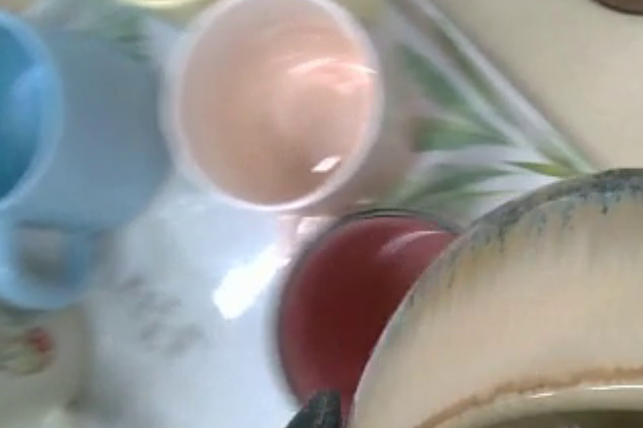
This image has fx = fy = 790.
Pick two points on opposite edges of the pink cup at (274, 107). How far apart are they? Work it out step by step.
True size ≈ 9.2 cm
Endpoints: (172, 154), (379, 60)
Apparent size = √((379 − 172)² + (154 − 60)²) = 227 px
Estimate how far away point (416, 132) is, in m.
0.39
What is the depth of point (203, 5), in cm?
31.1
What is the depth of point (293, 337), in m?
0.28
